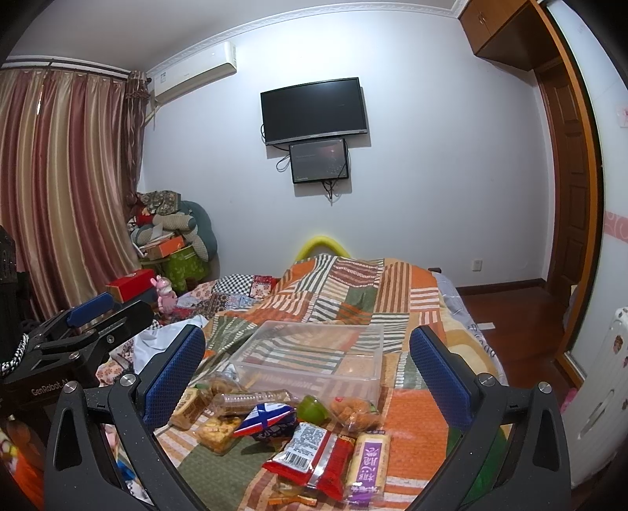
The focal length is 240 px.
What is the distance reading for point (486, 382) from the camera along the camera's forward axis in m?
0.061

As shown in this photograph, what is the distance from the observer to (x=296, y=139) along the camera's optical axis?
1547mm

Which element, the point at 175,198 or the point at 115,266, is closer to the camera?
the point at 115,266

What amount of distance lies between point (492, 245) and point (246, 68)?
8.131 ft

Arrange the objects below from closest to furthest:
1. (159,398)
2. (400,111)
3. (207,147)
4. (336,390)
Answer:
(159,398)
(336,390)
(400,111)
(207,147)

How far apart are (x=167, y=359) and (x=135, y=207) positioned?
2.378m

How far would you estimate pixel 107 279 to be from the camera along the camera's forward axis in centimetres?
139.8

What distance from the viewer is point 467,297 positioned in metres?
1.680

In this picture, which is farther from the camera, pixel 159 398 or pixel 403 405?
pixel 403 405

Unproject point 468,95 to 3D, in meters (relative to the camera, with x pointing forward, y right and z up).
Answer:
(1.218, 1.239, 1.268)

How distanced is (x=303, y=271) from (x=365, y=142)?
108.4 centimetres

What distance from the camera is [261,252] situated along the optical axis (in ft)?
6.360

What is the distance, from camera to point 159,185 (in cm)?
193.3

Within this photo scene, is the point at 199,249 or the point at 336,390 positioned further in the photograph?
the point at 199,249

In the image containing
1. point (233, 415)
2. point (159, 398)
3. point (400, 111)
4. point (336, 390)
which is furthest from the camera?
point (400, 111)

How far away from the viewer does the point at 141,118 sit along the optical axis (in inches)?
65.25

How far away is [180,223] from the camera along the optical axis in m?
1.739

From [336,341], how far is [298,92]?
165.4 cm

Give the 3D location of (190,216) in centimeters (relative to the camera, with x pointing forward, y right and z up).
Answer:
(177.8, -93.5, 35.6)

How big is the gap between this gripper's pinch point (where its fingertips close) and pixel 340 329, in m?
0.375

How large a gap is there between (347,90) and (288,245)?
4.100 feet

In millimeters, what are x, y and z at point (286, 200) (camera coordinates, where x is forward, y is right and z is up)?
(1774, -155, 450)

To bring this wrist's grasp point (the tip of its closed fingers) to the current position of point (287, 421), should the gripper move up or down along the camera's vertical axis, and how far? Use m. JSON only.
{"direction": "down", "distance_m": 0.167}

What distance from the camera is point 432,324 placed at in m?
0.589

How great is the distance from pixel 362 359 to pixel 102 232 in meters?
1.988

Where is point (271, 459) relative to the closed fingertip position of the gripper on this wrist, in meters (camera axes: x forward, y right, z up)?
(0.070, -0.041, -0.182)

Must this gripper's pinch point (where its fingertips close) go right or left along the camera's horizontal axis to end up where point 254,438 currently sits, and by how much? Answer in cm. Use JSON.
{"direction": "left", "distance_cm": 7.9}
